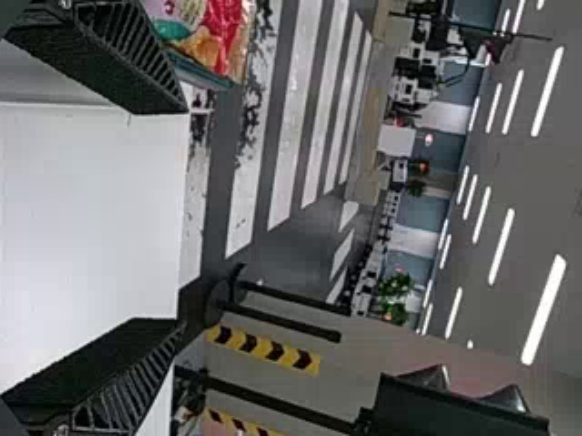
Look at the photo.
From the lens, the point at (413, 208) is about 14.24 meters away.
Between the point at (197, 168) and the point at (446, 384), the greater distance from the camera belongs to the point at (197, 168).
The camera's distance to the point at (551, 180) comes out to 4.44 meters.
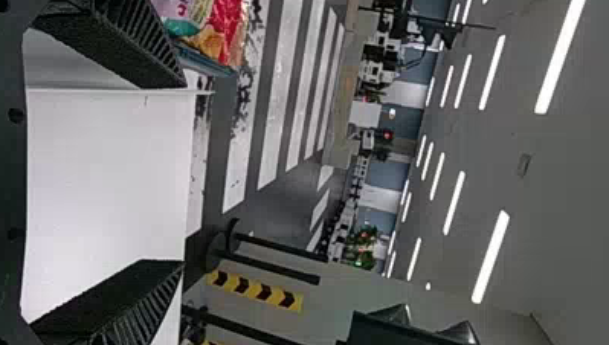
From the lens, the point at (223, 83) is about 2.25 meters away.
Between the point at (196, 290) and the point at (525, 45), the greater distance from the camera belongs to the point at (525, 45).
The camera's distance to the point at (330, 61) comes out to 5.40 meters.
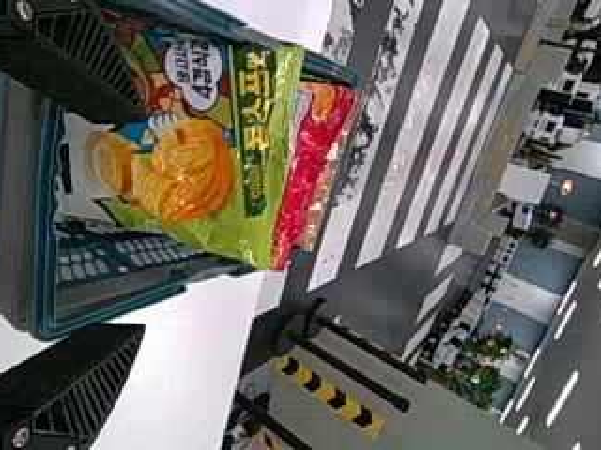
From the lens, the point at (320, 182) is about 0.40 meters away.
Between the point at (539, 167) and the point at (509, 225), the greater distance from the camera belongs to the point at (509, 225).
The camera's distance to the point at (594, 85) comes out to 8.04 meters.
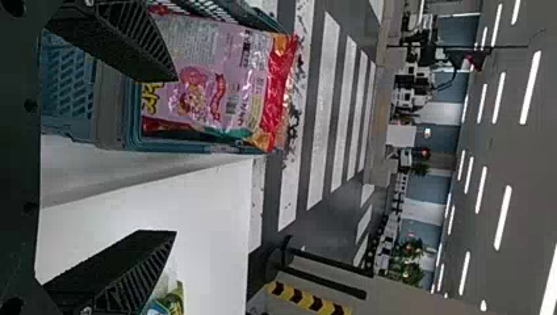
From the lens, the point at (348, 72) is about 4.19 meters away.
Between the point at (137, 85) and the point at (289, 179), the greater distance from the camera belongs to the point at (289, 179).
The camera's distance to the point at (319, 91) comes out to 3.23 meters.
